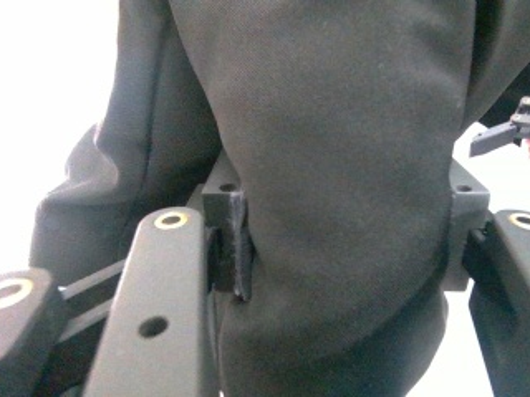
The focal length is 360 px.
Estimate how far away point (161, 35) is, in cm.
9.0
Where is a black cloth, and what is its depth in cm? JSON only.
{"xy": [337, 88], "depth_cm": 7.2}
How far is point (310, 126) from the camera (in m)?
0.074
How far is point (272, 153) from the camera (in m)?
0.078
